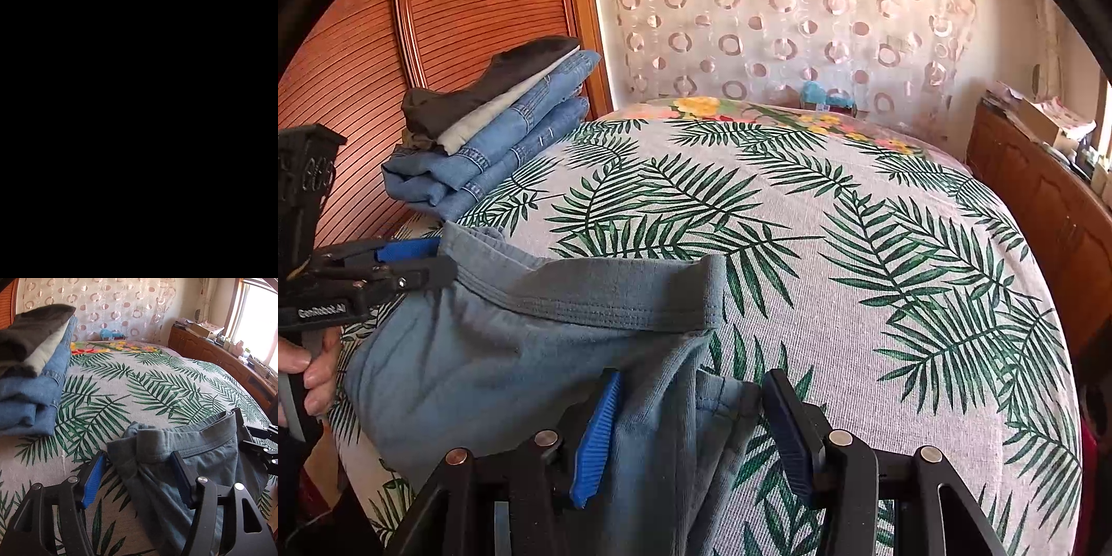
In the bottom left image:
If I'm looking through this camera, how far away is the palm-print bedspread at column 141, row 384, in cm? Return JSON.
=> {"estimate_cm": 22.5}
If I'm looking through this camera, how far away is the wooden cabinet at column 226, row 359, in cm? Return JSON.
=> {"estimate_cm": 114.4}
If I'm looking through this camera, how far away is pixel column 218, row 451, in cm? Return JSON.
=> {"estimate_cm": 12.9}
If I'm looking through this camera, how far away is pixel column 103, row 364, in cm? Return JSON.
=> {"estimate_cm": 25.8}
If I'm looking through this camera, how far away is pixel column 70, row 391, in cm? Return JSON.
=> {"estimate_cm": 18.7}
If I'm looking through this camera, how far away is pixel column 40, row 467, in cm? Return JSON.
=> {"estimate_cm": 10.2}
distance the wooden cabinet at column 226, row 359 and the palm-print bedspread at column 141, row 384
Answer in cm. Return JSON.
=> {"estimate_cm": 146.4}
